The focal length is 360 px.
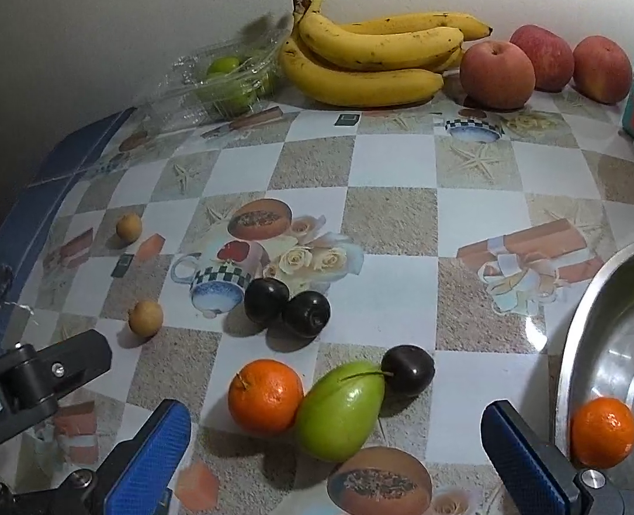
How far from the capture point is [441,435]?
0.158 meters

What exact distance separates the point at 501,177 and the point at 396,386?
0.587ft

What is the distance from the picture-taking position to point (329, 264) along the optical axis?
0.772ft

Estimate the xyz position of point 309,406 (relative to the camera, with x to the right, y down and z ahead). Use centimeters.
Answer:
(-0.4, 6.8, 15.4)

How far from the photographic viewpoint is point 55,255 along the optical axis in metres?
0.342

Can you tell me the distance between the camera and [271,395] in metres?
0.161

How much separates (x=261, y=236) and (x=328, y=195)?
0.059 metres

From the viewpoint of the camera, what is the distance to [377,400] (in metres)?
0.156

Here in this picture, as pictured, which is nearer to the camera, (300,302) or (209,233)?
(300,302)

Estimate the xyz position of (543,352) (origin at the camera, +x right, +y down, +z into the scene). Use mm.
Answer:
(127, 50, 167)

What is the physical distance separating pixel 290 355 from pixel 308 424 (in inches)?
2.37

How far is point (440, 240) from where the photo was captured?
8.85 inches

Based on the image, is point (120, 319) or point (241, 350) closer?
point (241, 350)

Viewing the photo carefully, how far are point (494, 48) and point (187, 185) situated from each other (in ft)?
1.047

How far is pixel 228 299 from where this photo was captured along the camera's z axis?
240 millimetres

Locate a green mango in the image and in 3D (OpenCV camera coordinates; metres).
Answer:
[341,410], at (0.011, 0.068, 0.149)

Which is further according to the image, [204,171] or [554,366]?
[204,171]

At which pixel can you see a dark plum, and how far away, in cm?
(408, 371), 16.4 cm

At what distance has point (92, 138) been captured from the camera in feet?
1.699
